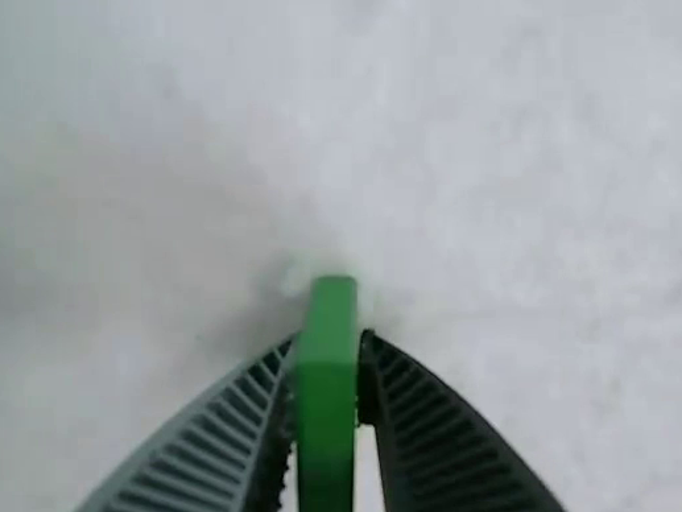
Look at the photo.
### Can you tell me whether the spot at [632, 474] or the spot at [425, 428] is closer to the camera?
The spot at [425, 428]

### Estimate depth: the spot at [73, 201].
117 millimetres

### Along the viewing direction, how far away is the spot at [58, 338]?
126 millimetres

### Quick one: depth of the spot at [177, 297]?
123 millimetres

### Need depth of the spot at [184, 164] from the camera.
114 millimetres

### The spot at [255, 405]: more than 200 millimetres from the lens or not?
No

